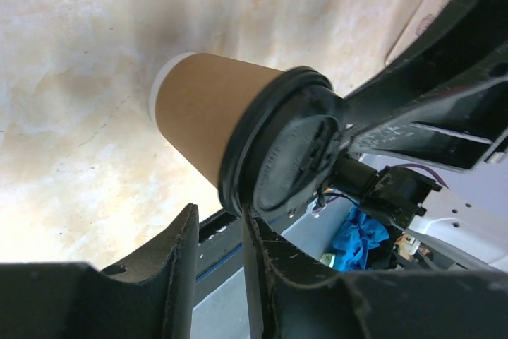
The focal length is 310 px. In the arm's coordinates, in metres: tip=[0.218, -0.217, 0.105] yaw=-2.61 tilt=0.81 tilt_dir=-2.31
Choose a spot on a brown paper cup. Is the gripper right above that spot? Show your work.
Brown paper cup: at (207, 86)
Spot straight below the gripper: (122, 139)
Offset right in the picture ≈ 0.029 m
Offset up in the picture ≈ 0.043 m
Picture right, in the arm's axes = (cos(yaw), sin(yaw)) = (cos(-2.61), sin(-2.61)) = (-0.862, -0.507)
Picture up, in the arm's axes = (-sin(yaw), cos(yaw)) = (0.507, -0.862)
Move = offset right × picture right + offset up × picture up = 0.029 × (-0.862, -0.507) + 0.043 × (0.507, -0.862) = (-0.003, -0.052) m
Target = tip + move = (0.218, -0.217) + (-0.003, -0.052) = (0.215, -0.269) m
Distance to move = √((-0.003)² + (-0.052)²) = 0.052 m
Lined up (within 0.02 m)? 0.052 ≥ 0.02, so no
